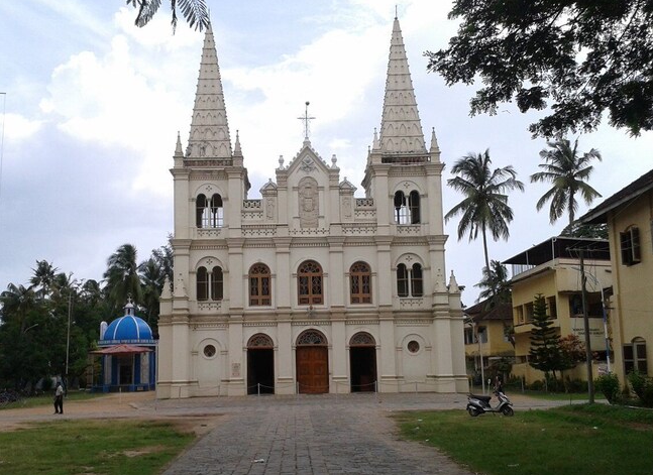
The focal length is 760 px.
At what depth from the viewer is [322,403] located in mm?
30936

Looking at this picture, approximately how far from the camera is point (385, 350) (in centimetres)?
3894

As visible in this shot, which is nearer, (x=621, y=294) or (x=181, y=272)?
(x=621, y=294)

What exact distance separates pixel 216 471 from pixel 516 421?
10.2m

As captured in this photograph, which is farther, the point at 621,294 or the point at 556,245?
the point at 556,245

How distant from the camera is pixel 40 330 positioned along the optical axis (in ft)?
159

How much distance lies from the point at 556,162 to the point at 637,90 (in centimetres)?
4051

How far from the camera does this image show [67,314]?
182ft

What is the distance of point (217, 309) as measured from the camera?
1553 inches

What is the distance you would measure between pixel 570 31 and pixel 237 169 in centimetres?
3364

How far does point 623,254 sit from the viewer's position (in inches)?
922

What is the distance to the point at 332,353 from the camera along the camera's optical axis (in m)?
38.9

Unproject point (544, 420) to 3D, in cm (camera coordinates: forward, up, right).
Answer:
(1980, -475, 566)

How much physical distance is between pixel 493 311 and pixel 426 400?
20342 mm

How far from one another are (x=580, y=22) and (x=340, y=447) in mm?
10299

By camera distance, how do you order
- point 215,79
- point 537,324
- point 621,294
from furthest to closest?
1. point 215,79
2. point 537,324
3. point 621,294

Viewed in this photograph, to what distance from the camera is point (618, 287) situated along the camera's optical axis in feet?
78.2

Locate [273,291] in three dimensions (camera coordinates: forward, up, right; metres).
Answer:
(39.58, -2.84, -2.79)

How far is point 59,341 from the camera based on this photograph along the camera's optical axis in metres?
48.7

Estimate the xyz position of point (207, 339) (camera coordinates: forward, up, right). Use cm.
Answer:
(3913, -527, -616)

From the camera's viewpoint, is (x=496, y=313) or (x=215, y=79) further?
(x=496, y=313)

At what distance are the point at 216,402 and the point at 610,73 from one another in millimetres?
28010

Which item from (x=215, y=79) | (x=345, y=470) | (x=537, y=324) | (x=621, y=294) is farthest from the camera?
(x=215, y=79)
